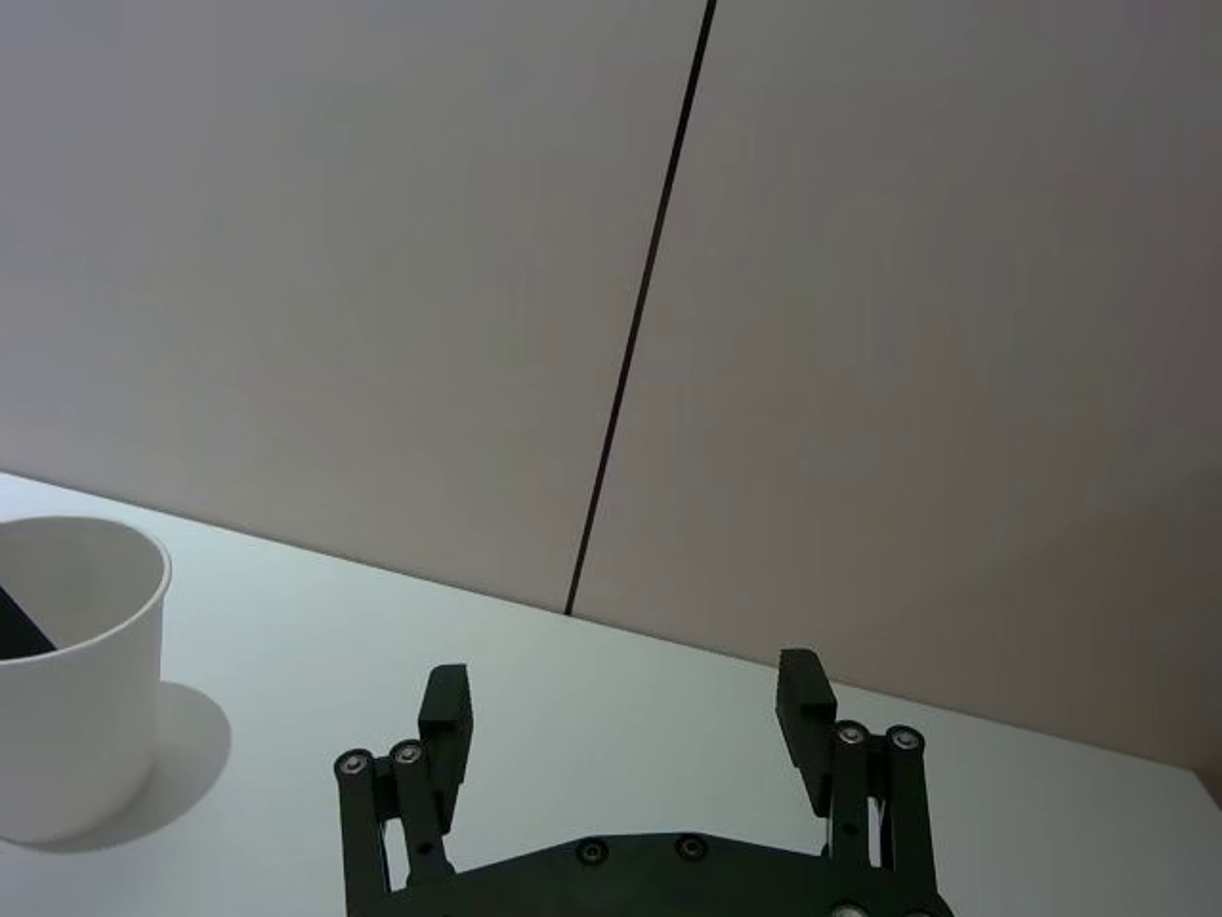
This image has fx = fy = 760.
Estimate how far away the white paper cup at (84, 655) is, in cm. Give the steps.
Actual size ≈ 12.9 cm
Edge pixels: (84, 518), (84, 830)
Size in the image = 830 − 518 = 312 px
Depth = focal length × actual size ÷ size in the image = 760 × 12.9 ÷ 312 = 31.4 cm
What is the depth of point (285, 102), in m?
0.38
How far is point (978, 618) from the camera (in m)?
0.47
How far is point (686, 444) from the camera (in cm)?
43.6
